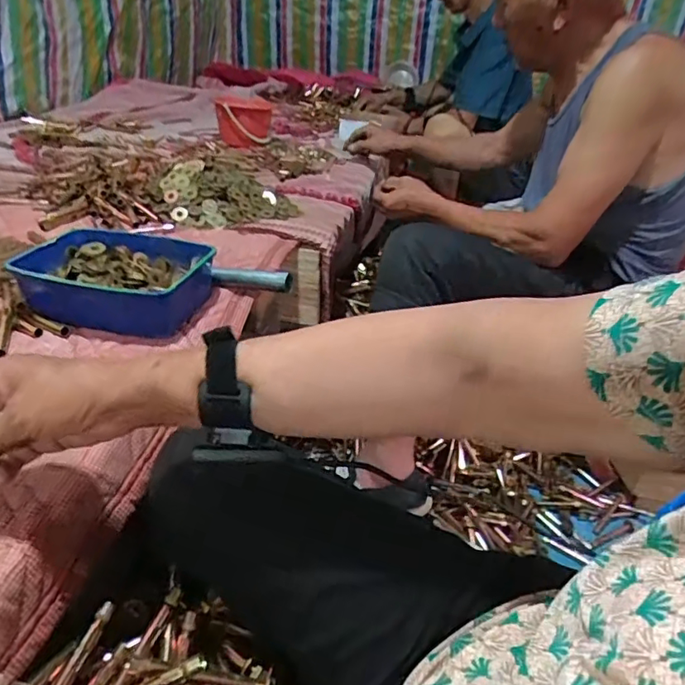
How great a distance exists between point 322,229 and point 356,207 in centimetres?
22.4

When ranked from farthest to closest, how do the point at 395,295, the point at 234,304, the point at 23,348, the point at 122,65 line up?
the point at 122,65
the point at 395,295
the point at 234,304
the point at 23,348

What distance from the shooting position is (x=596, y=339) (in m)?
0.276

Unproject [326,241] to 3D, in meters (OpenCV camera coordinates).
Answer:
(-0.028, -0.174, 0.939)

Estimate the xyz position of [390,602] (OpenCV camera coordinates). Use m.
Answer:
(0.035, 0.190, 0.401)

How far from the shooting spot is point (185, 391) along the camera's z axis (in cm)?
37.2

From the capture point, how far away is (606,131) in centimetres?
92.9

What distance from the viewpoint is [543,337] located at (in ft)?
1.025

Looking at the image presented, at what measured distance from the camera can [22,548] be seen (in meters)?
0.385

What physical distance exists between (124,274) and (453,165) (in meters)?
1.038

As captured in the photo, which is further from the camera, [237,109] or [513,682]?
[237,109]

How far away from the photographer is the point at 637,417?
27.2 cm

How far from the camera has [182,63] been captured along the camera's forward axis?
2.159 metres

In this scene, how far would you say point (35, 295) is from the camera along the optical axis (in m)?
0.609

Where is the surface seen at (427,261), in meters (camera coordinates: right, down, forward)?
(0.132, -0.127, 0.852)

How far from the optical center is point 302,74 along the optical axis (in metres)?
2.647

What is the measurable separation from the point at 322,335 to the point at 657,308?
0.196 m

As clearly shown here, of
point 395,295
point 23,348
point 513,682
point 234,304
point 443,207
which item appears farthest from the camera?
point 443,207

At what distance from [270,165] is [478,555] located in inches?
42.64

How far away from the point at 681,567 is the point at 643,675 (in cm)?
5.7

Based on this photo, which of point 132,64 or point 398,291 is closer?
point 398,291

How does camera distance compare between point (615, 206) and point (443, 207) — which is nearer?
point (615, 206)

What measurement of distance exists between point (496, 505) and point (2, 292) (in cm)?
89.4
